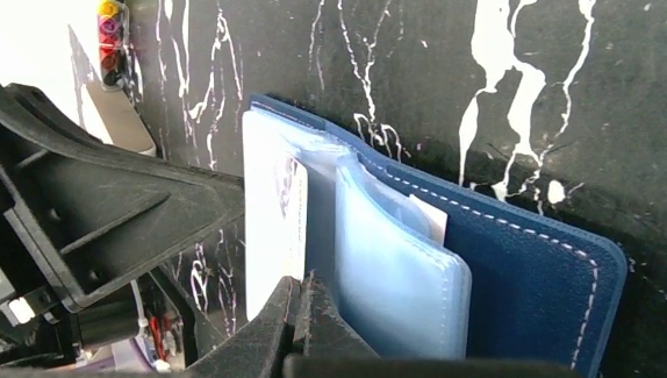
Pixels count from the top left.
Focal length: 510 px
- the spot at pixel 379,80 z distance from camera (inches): 5.8
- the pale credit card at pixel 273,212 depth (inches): 6.5
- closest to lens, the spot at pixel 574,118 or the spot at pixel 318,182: spot at pixel 574,118
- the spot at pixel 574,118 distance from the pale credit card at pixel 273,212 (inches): 3.7
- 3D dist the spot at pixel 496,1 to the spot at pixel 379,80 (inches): 1.7
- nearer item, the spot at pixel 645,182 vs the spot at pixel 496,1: spot at pixel 645,182
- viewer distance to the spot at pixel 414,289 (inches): 4.5
